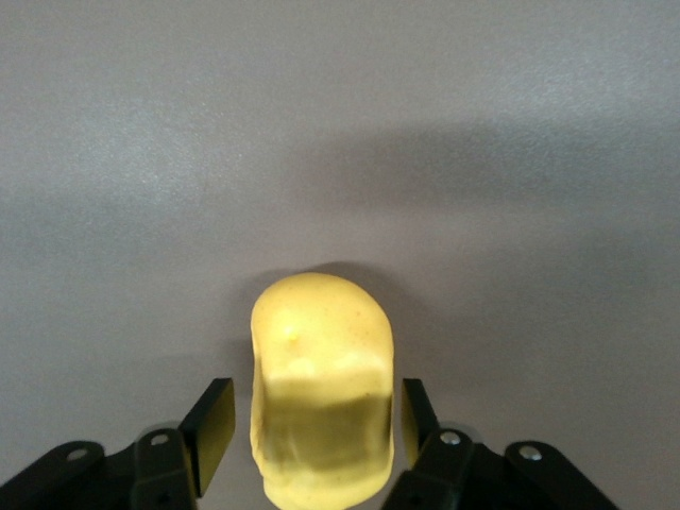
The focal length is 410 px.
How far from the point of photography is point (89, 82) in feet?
0.496

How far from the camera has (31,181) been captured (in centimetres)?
15.9

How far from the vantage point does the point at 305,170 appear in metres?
0.157

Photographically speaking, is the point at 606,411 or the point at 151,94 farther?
the point at 606,411

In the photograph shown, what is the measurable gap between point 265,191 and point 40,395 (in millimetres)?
136

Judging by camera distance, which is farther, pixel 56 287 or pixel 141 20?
pixel 56 287

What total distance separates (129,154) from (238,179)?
0.043 m

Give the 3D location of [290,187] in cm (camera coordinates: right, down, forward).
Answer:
(-2.0, -2.8, 15.9)

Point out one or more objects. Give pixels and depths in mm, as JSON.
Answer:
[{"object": "yellow potato", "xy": [319, 360], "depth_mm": 136}]

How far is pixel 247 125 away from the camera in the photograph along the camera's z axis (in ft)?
0.505

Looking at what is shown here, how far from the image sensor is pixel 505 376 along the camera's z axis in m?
0.175

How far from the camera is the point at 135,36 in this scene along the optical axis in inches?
5.81

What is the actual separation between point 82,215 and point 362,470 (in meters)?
0.144

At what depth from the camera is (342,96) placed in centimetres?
15.1

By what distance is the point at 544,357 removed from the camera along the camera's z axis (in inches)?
6.78

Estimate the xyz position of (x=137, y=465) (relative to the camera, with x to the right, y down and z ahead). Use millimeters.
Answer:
(-51, 51, 102)

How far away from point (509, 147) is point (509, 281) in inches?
2.06
